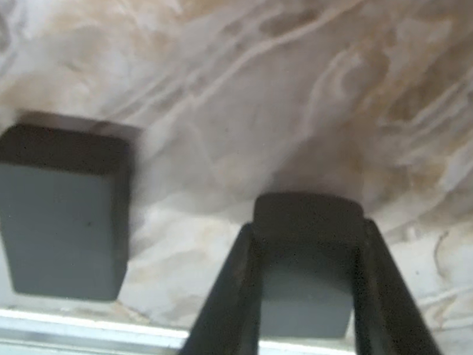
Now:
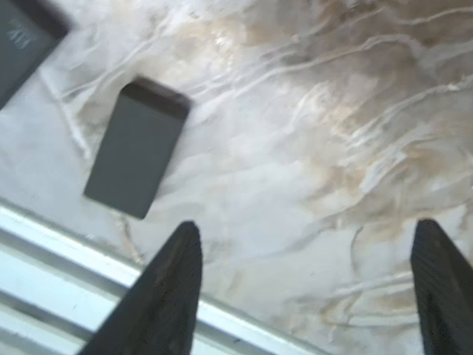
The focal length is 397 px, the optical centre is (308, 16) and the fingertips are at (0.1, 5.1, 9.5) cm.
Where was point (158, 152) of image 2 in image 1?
[95, 224]
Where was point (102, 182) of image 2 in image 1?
[30, 273]
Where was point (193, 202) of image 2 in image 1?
[188, 250]
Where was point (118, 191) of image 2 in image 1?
[62, 282]
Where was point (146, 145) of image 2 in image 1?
[70, 218]
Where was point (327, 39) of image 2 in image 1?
out of view
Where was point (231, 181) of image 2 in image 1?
[233, 216]
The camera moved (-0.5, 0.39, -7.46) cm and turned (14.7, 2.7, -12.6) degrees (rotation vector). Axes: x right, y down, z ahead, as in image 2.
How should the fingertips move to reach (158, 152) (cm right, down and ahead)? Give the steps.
Match in image 1: (95, 224)
Lens distortion: small
Corrected for the turn = (95, 224) rotated by (-14.7, -2.7, 12.6) degrees = (-34, 316)
Parallax in x = -34 - 158 = -192 px
Pixels from centre = -34 - 308 = -342 px
Depth = (focal length * move right - pixels from centre * move ahead) / parallax = (397 * (-0.5) - (-342) * (-7.46)) / (-192) = (-198.5 - 2551.32) / (-192) = -2749.82 / (-192) = 14.3 cm
Right of the camera ~ -5.4 cm
Down from the camera ~ 4.5 cm
From the fingertips = (right, down, depth) - fingertips = (-5.4, 4.5, 14.3) - (0.1, 5.1, 9.5) = (-5.5, -0.6, 4.8) cm
Between the fingers? no
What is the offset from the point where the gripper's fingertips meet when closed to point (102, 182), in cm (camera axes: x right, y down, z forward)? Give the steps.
Match in image 1: (30, 273)
Lens distortion: small
Corrected for the turn = (30, 273) rotated by (-14.7, -2.7, 12.6) degrees = (-142, 370)
Parallax in x = -142 - 102 = -244 px
Pixels from centre = -142 - 308 = -450 px
Depth = (focal length * move right - pixels from centre * move ahead) / parallax = (397 * (-0.5) - (-450) * (-7.46)) / (-244) = (-198.5 - 3357) / (-244) = -3555.5 / (-244) = 14.6 cm
Right of the camera ~ -7.6 cm
Down from the camera ~ 5.7 cm
From the fingertips = (right, down, depth) - fingertips = (-7.6, 5.7, 14.6) - (0.1, 5.1, 9.5) = (-7.7, 0.6, 5.1) cm
Between the fingers? no
